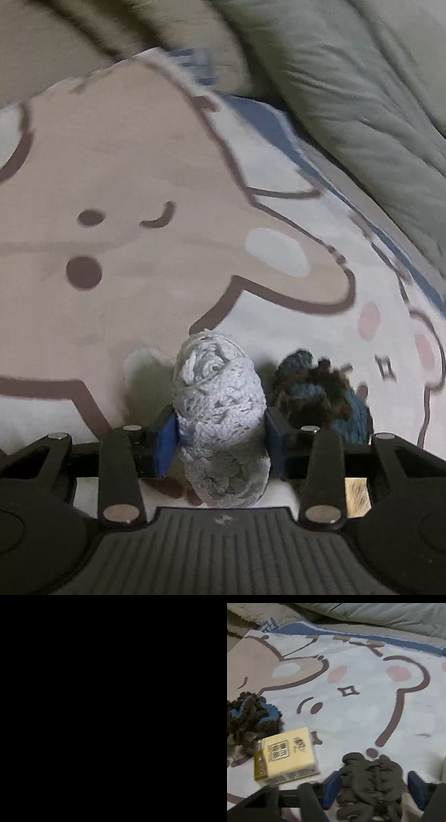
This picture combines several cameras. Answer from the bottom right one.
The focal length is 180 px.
The front-to-back separation from the yellow tissue pack at (286, 755) back to pixel (245, 637) is 29 cm.
Out of pixel (438, 669) and pixel (405, 718), closest to the camera is pixel (405, 718).
In this image, the depth of pixel (363, 610) is roughly 49 cm.
The distance from pixel (363, 610) to the yellow tissue pack at (286, 755) is 48 cm.
Measured point to point, pixel (417, 765) and pixel (245, 637) are 56 cm apart.
Of pixel (285, 624) and pixel (342, 653), the one sitting further away is pixel (285, 624).
Measured point to point, pixel (342, 653) and pixel (438, 669) are 19 cm apart.
The vector from pixel (285, 624) to pixel (405, 718) has a length of 51 cm.
